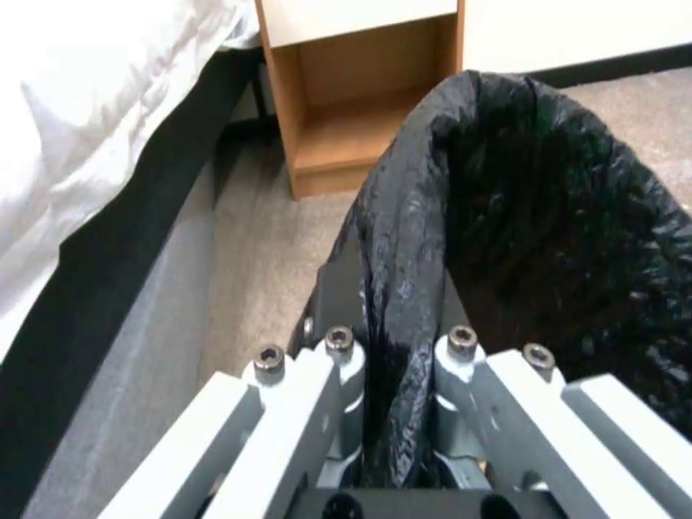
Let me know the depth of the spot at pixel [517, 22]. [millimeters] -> The camera is 954 mm from the spot at pixel [517, 22].
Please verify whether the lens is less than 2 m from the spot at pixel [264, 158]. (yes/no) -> Yes.
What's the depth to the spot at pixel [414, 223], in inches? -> Roughly 4.7 in from the viewpoint.
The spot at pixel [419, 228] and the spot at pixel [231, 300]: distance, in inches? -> The distance is about 24.7 in.
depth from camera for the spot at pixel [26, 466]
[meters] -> I'd say 0.278 m.
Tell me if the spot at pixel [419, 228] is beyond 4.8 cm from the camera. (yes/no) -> Yes.
